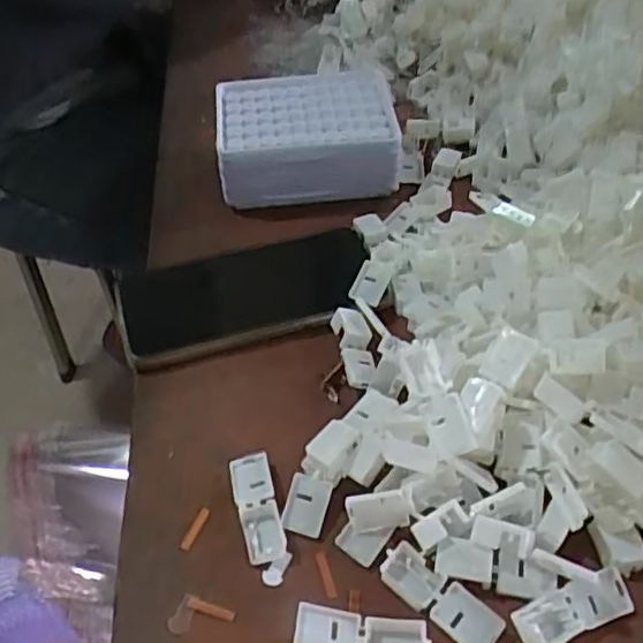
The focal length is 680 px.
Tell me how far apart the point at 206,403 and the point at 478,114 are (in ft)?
1.148

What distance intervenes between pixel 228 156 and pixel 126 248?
408 mm

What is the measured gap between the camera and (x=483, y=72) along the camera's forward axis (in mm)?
643

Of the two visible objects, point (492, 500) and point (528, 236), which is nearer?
point (492, 500)

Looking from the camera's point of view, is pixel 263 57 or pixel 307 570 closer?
pixel 307 570

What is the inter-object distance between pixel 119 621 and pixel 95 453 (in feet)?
1.895

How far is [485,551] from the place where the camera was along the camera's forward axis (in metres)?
0.307

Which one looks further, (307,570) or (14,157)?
(14,157)

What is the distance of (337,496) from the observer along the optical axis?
340mm

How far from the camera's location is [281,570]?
0.318m

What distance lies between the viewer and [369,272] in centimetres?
43.6

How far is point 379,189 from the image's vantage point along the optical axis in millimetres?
527

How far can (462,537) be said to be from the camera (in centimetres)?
31.2

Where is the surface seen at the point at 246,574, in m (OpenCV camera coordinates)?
(-0.035, 0.117, 0.316)

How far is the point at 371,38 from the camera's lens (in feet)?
2.489

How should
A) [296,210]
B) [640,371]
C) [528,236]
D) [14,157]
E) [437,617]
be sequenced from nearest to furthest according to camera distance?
[437,617] → [640,371] → [528,236] → [296,210] → [14,157]

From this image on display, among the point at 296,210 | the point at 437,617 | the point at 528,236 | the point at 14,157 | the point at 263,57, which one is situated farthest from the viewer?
the point at 14,157

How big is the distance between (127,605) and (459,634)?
0.146 meters

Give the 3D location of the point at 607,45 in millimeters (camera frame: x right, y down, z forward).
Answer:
(225, -217, 539)

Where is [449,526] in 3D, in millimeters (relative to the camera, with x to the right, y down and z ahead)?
(59, 94, 314)

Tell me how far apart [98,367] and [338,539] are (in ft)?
4.022

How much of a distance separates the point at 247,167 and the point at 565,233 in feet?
0.739

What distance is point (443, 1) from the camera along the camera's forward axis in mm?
715
